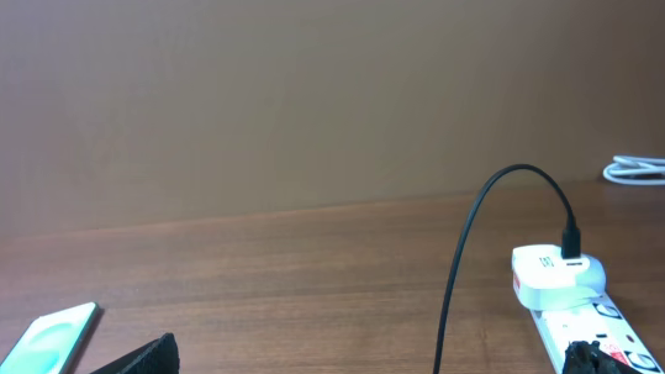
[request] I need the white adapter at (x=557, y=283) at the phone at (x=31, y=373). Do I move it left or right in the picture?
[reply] Left
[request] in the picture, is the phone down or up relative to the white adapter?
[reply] Down
